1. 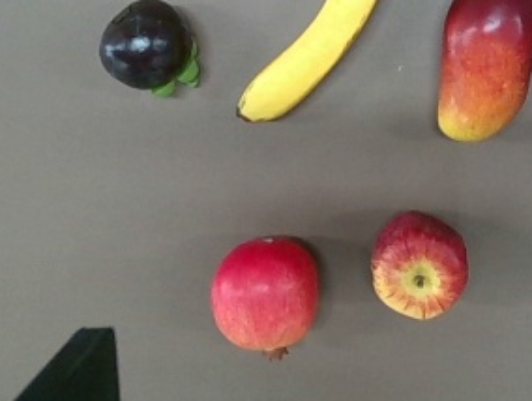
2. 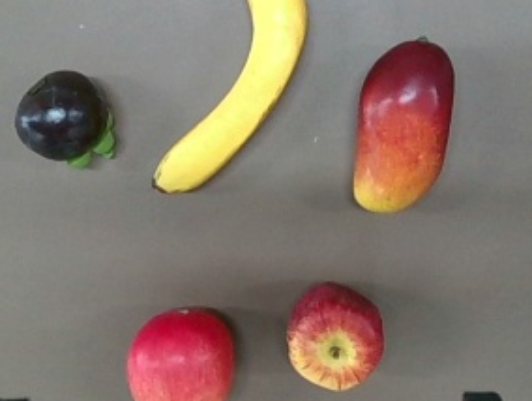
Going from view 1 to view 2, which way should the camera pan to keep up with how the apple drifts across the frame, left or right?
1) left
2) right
1)
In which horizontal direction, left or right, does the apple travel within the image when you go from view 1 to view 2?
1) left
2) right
1)
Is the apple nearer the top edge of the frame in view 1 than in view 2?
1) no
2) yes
2)
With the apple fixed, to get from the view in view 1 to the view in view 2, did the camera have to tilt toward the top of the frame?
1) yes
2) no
1)
